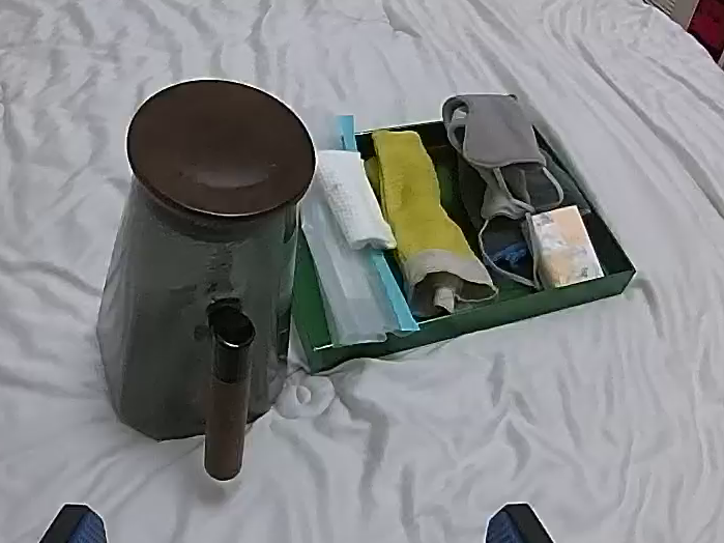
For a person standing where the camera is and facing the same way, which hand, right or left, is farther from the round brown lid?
right

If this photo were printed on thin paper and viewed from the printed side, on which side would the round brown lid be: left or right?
left

